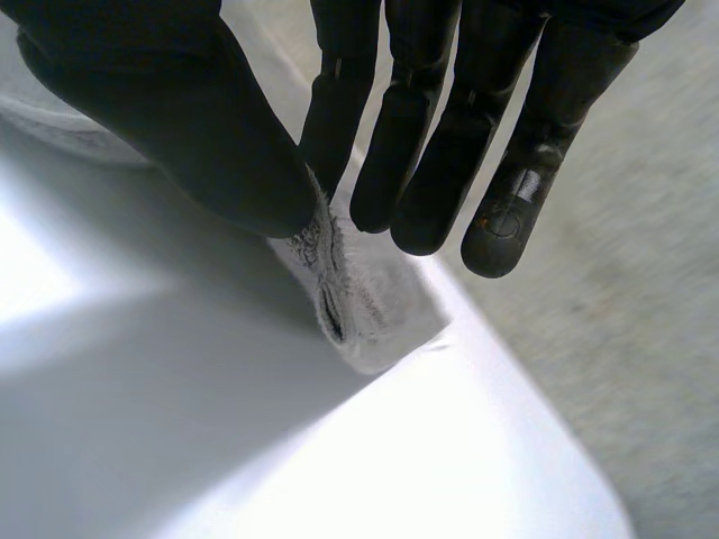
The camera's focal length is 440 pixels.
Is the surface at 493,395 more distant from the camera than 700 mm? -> no
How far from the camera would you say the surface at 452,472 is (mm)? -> approximately 320 mm
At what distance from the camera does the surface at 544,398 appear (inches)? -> approximately 23.1 in
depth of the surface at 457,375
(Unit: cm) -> approximately 42.9 cm
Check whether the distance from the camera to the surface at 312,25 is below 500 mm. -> no
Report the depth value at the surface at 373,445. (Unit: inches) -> approximately 10.8 in
